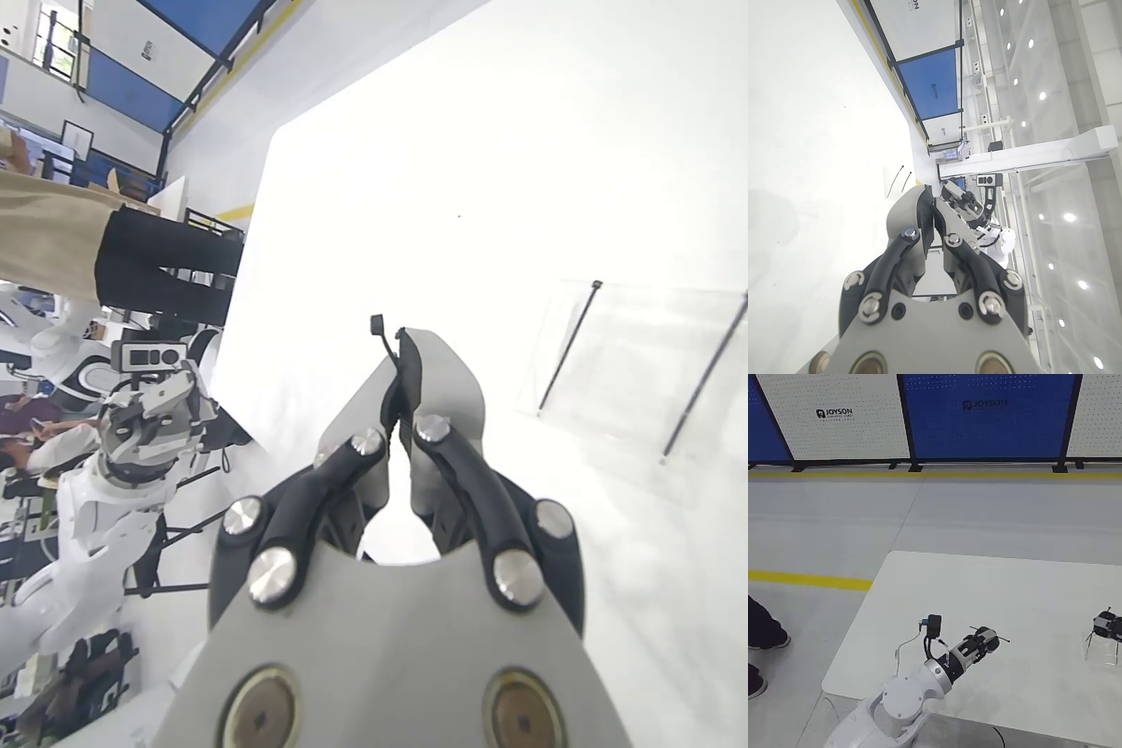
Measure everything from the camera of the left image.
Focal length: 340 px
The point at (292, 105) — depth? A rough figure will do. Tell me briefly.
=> Around 189 centimeters.
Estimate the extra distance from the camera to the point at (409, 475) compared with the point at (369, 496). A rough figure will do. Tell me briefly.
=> 23 centimeters behind.
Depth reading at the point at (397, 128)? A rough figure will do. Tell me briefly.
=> It's roughly 38 centimeters from the lens.
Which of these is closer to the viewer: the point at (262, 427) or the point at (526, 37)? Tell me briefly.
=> That's the point at (526, 37).
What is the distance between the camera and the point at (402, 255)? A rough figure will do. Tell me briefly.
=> Close to 36 centimeters.
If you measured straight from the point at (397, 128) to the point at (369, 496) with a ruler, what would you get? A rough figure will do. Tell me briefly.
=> I get 44 centimeters.
